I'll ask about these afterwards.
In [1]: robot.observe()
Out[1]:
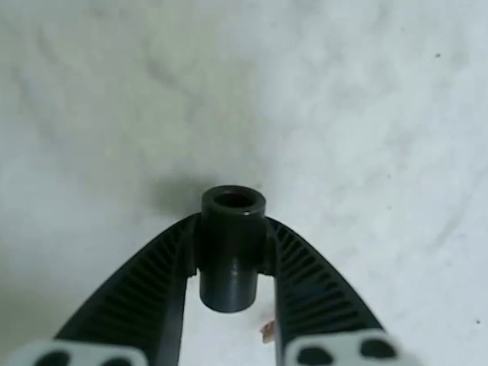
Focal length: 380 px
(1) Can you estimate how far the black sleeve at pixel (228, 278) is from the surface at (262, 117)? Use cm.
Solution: 5.4
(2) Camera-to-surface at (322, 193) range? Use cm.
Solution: 13.9
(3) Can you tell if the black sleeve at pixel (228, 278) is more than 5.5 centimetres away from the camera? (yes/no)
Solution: Yes
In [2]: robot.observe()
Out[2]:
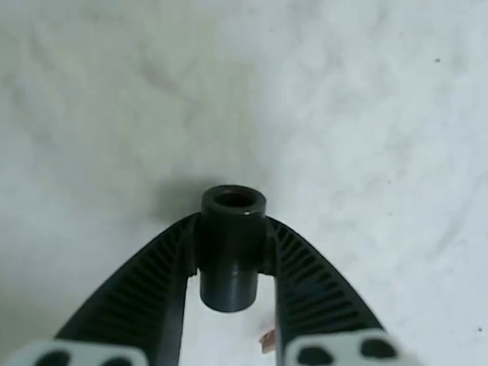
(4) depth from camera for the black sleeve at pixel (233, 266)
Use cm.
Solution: 11.9
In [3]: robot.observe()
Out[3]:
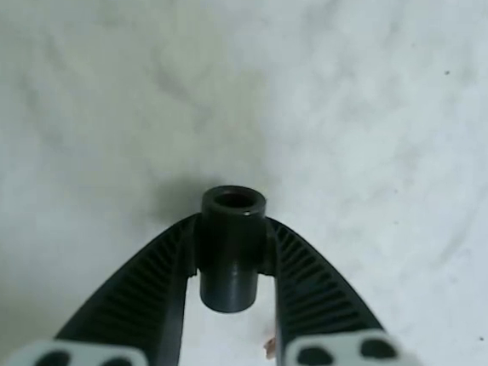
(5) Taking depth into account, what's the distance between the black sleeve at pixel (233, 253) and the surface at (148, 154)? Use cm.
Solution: 4.3
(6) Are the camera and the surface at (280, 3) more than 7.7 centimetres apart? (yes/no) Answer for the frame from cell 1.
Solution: Yes
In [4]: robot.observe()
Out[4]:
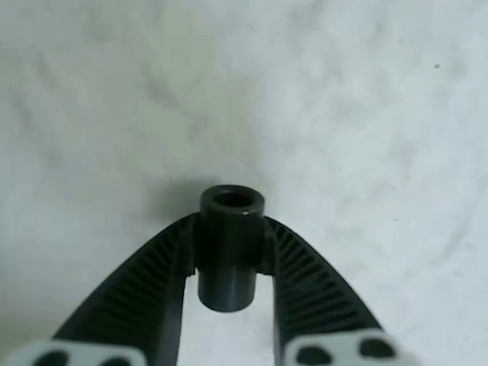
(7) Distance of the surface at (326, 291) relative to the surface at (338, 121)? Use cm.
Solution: 6.2
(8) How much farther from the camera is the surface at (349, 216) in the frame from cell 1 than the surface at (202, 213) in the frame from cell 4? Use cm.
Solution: 2.3
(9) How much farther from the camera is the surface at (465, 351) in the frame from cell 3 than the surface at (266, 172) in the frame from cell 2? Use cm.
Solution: 2.9
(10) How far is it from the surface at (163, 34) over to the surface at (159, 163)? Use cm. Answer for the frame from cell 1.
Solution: 4.1
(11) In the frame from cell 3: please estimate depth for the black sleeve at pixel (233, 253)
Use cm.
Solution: 11.8
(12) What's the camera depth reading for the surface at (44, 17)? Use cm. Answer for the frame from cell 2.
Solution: 11.5
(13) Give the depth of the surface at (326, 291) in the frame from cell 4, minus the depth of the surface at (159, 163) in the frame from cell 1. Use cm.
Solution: -3.8
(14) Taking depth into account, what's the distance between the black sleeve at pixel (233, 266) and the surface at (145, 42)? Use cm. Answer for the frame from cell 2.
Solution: 7.4
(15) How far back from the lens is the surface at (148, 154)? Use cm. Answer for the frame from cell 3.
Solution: 12.7
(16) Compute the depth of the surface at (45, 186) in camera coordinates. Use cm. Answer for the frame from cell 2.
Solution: 12.7
